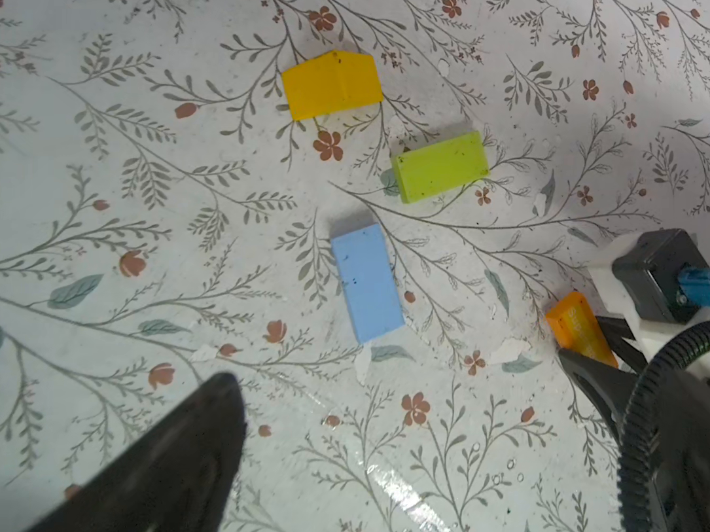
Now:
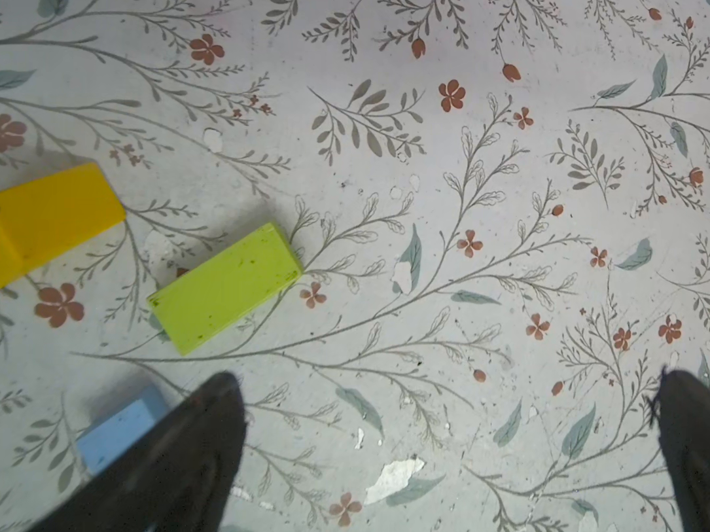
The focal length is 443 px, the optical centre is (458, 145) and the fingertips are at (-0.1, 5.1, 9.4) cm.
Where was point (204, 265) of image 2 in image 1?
[434, 146]
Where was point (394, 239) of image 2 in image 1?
[539, 175]
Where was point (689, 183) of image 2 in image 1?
out of view
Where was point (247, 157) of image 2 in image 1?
[461, 86]
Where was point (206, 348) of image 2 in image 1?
[411, 209]
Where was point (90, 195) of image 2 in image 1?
[365, 78]
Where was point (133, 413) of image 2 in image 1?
[356, 238]
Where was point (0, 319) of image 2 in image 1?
[291, 142]
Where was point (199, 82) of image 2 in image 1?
[443, 27]
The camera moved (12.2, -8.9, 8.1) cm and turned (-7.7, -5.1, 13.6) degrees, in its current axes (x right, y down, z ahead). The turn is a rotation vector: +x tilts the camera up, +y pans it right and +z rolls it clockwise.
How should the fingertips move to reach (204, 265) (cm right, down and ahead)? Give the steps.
Same point in image 1: (434, 146)
Lens distortion: small
With the camera's turn undone = (434, 146) rotated by (7.7, 5.1, -13.6) degrees = (467, 88)
Shift in x = 467 - 204 = 263 px
Pixels from centre = 467 - 458 = 9 px
Depth = (focal length · move right - pixels from centre · move ahead) / shift = (443 · 12.2 - 9 · 8.1) / 263 = (5404.6 - 72.9) / 263 = 5331.7 / 263 = 20.3 cm
Right of the camera ≈ -11.6 cm
Down from the camera ≈ 5.1 cm
From the fingertips = (right, down, depth) - fingertips = (-11.6, 5.1, 20.3) - (-0.1, 5.1, 9.4) = (-11.5, 0.0, 10.9) cm
Between the fingers? no
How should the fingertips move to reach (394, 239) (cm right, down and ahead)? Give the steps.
Same point in image 1: (539, 175)
Lens distortion: small
With the camera's turn undone = (539, 175) rotated by (7.7, 5.1, -13.6) degrees = (578, 91)
Shift in x = 578 - 394 = 184 px
Pixels from centre = 578 - 458 = 120 px
Depth = (focal length · move right - pixels from centre · move ahead) / shift = (443 · 12.2 - 120 · 8.1) / 184 = (5404.6 - 972) / 184 = 4432.6 / 184 = 24.1 cm
Right of the camera ≈ -3.5 cm
Down from the camera ≈ 4.7 cm
From the fingertips = (right, down, depth) - fingertips = (-3.5, 4.7, 24.1) - (-0.1, 5.1, 9.4) = (-3.4, -0.4, 14.7) cm
Between the fingers? no
